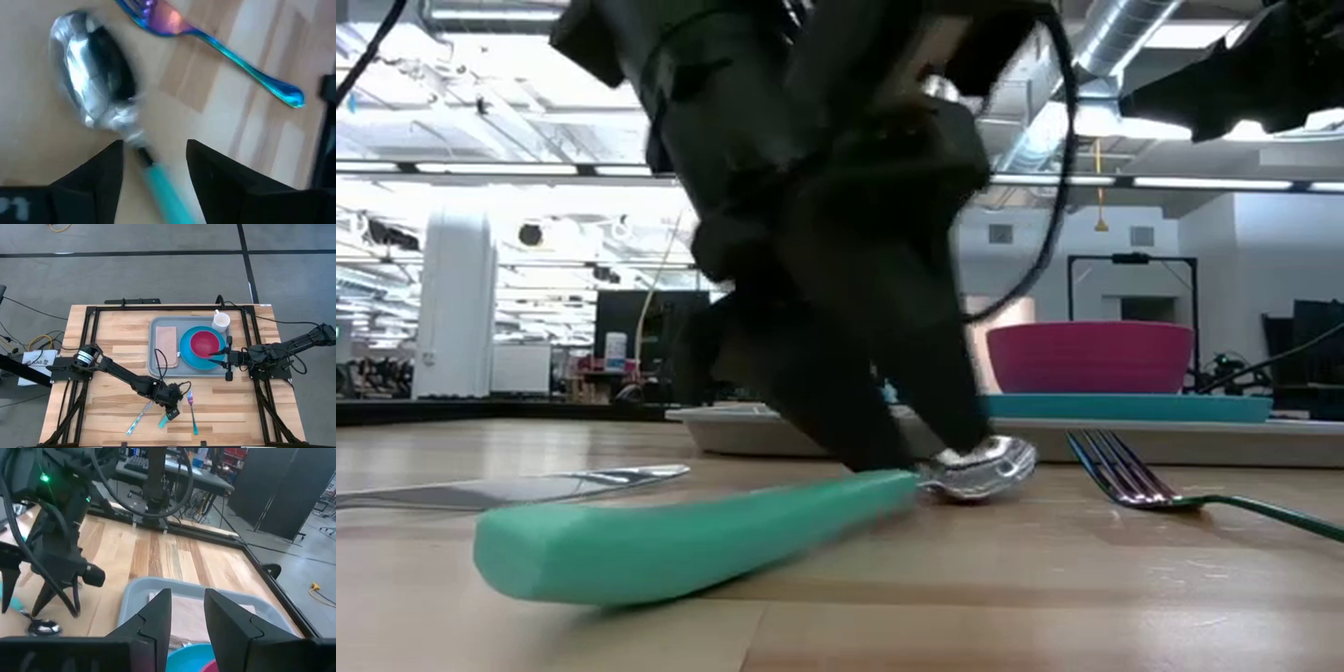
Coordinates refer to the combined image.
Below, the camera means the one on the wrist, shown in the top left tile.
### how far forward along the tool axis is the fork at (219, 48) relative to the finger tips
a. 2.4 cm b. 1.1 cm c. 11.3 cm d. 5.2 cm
d

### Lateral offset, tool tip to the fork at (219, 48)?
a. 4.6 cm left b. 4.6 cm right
b

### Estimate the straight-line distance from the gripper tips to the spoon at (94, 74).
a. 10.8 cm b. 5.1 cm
b

